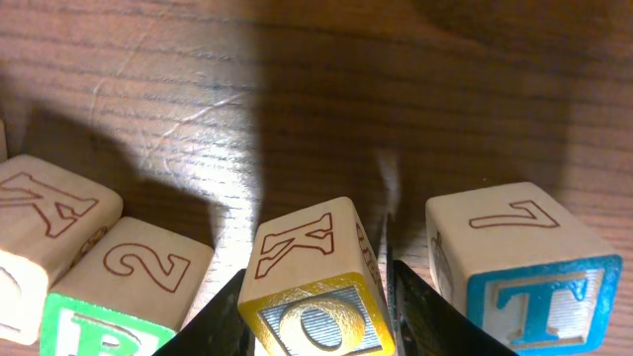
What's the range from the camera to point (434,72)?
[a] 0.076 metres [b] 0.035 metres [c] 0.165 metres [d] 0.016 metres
[a] 0.076 metres
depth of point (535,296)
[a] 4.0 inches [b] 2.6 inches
[b] 2.6 inches
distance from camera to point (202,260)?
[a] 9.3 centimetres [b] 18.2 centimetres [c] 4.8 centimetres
[a] 9.3 centimetres
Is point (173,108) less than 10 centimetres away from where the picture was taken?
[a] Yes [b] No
[a] Yes
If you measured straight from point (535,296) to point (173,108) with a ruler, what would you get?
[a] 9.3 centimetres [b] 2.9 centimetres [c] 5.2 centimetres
[a] 9.3 centimetres
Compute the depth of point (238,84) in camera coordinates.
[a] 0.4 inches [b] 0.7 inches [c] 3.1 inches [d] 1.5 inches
[c] 3.1 inches
